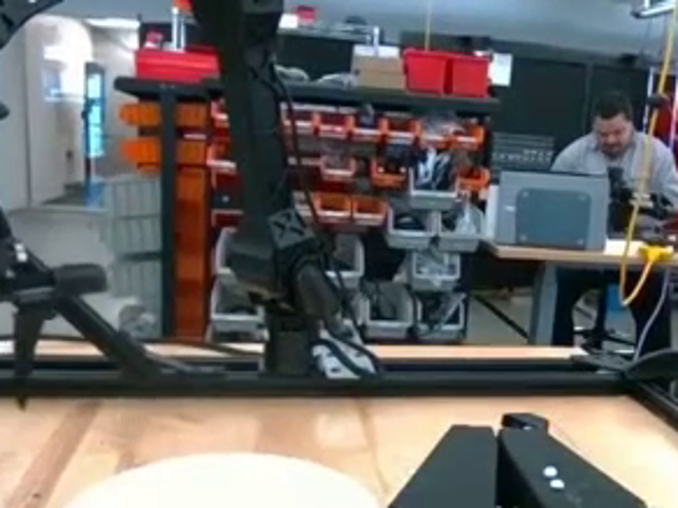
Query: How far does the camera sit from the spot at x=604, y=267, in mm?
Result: 2385 mm.
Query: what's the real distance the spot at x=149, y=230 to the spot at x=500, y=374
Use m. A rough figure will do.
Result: Close to 1.99 m.
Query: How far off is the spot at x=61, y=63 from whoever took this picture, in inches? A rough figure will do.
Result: It's 184 in away.
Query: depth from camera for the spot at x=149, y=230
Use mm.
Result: Approximately 2585 mm.
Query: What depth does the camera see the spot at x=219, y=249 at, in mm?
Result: About 2352 mm.
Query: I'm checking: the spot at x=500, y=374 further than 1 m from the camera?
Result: no
